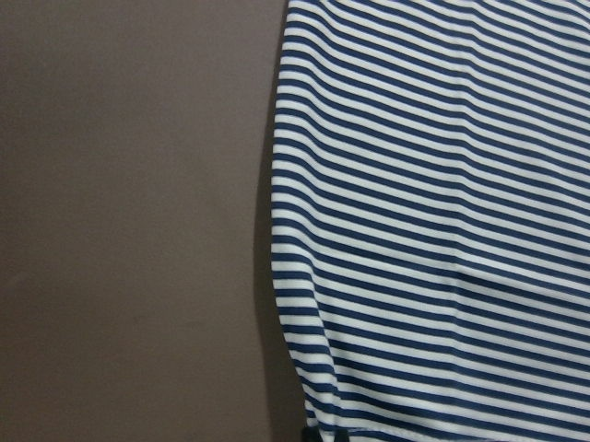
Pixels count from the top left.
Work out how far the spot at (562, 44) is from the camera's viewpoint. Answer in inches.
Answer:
8.7 inches
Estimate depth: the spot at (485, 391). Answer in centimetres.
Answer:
18.3 centimetres
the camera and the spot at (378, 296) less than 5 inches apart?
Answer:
nope
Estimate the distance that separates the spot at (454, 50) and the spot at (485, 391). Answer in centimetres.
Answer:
15.6 centimetres
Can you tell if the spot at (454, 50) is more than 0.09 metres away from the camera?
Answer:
yep
